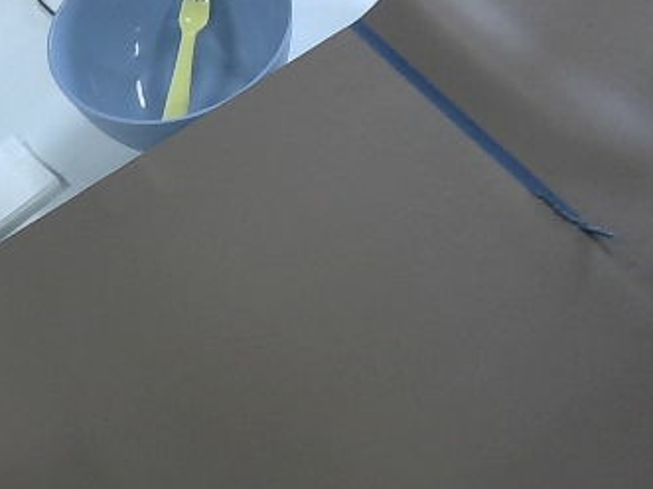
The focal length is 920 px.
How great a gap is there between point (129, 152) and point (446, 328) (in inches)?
13.29

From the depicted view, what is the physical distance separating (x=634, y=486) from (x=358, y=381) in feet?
0.518

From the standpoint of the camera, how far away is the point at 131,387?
0.549 meters

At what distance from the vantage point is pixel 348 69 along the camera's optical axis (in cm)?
66.1

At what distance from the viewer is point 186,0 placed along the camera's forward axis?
0.769 metres

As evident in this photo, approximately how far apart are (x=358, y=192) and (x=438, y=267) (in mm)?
76

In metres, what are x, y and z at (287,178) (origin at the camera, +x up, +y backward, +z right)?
(0.044, -0.618, -0.027)

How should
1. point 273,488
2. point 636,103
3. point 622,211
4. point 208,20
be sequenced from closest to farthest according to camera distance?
1. point 273,488
2. point 622,211
3. point 636,103
4. point 208,20

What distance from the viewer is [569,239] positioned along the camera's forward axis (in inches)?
22.85

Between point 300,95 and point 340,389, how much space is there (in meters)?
0.223

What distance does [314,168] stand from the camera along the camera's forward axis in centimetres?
62.1

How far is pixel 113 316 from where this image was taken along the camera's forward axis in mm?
574

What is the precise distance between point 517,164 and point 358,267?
0.128 metres

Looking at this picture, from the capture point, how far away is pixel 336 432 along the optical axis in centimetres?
52.7

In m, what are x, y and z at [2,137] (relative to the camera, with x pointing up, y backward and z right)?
(0.094, -0.785, -0.283)

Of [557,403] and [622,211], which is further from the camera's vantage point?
[622,211]

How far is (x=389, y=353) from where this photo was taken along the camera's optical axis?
55.0 cm

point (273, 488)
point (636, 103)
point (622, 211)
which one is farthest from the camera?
point (636, 103)

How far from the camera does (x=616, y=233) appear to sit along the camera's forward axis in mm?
581

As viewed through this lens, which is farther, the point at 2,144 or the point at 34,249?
the point at 2,144

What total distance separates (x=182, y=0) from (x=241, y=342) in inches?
13.63

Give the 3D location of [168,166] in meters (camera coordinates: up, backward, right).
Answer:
(0.054, -0.630, -0.109)

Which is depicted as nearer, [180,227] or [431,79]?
[180,227]
